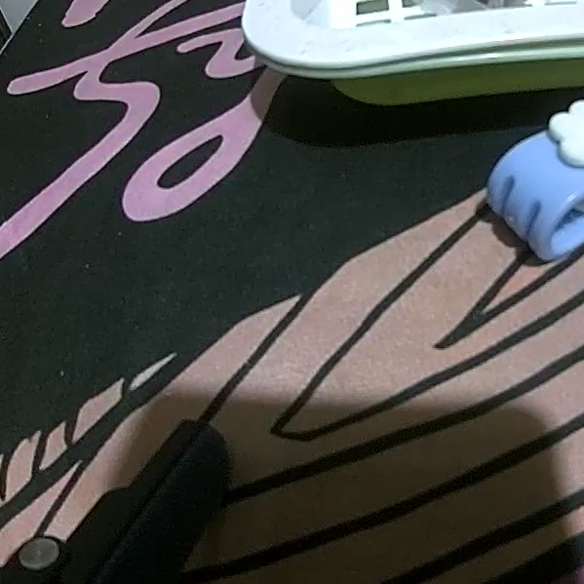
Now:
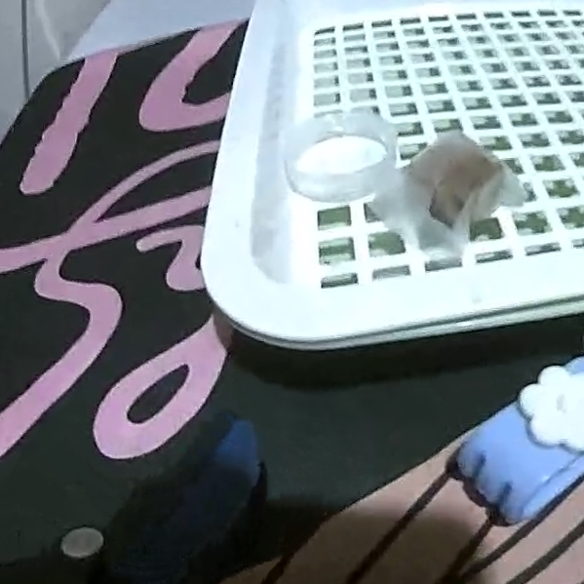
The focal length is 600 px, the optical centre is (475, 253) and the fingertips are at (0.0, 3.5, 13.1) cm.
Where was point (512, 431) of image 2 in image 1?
[541, 153]
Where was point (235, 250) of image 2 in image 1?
[275, 8]
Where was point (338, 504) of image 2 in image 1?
[364, 243]
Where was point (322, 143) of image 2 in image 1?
out of view
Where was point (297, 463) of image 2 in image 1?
[326, 208]
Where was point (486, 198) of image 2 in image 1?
out of view
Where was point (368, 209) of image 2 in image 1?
out of view
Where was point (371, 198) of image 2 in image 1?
out of view
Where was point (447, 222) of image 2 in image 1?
out of view
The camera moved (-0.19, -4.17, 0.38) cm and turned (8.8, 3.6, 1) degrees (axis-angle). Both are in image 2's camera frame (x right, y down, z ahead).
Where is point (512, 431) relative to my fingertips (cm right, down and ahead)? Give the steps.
In image 1: (541, 153)
Lens distortion: small
Corrected for the turn = (541, 153) rotated by (-8.8, -3.6, -1) degrees = (501, 246)
Disparity in y = 246 − 431 = -185 px
Pixels from centre = 246 − 253 = -7 px
Depth = (focal length × move down − pixels from centre × move ahead) / disparity = (600 × (-4.17) − (-7) × 0.38) / (-185) = (-2502 − (-2.66)) / (-185) = -2499.34 / (-185) = 13.5 cm
Right of the camera = (x − centre x) × depth / focal length = (512 − 475) × 13.5 / 600 = 0.8 cm
Down from the camera = (y − centre y) × depth / focal length = (431 − 253) × 13.5 / 600 = 4.0 cm
Offset = (right, down, depth) − fingertips = (0.8, 4.0, 13.5) − (0.0, 3.5, 13.1) = (0.8, 0.5, 0.4) cm
Would the fingertips close on that exact spot? yes
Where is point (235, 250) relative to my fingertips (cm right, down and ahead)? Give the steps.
In image 1: (275, 8)
Lens distortion: too large to triangulate
Estimated depth ≈ 14.9 cm
Right of the camera ≈ -6.3 cm
Down from the camera ≈ -0.1 cm
Offset = (right, down, depth) − fingertips = (-6.3, -0.1, 14.9) − (0.0, 3.5, 13.1) = (-6.3, -3.6, 1.8) cm
Would the fingertips close on that exact spot? no
